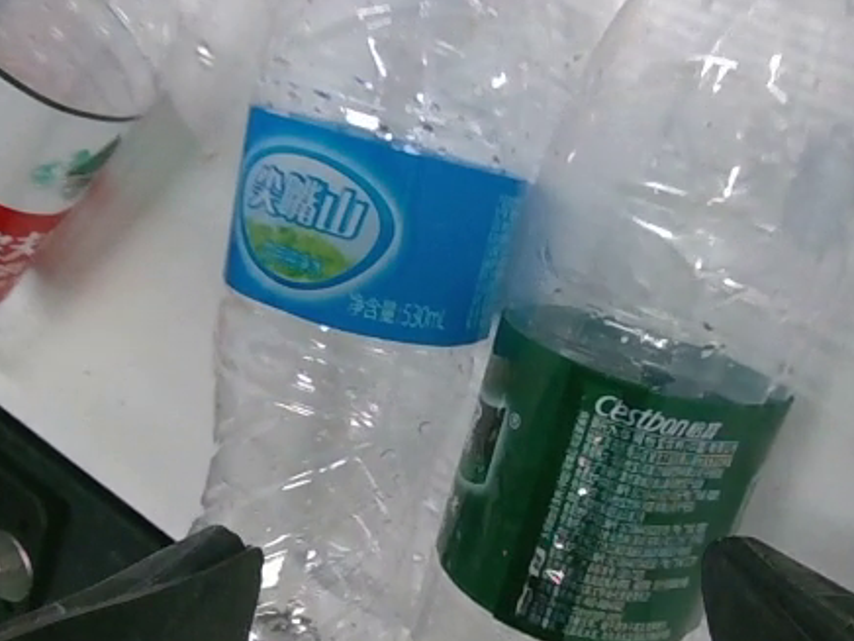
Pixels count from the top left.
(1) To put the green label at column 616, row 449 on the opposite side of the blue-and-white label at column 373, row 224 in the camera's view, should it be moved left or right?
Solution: left
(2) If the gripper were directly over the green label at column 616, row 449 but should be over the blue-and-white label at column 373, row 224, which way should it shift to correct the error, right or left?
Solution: left
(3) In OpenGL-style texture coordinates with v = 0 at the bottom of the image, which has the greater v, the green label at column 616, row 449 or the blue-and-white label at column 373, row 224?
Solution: the blue-and-white label
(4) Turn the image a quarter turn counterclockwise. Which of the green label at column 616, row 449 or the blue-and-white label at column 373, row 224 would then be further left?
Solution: the blue-and-white label
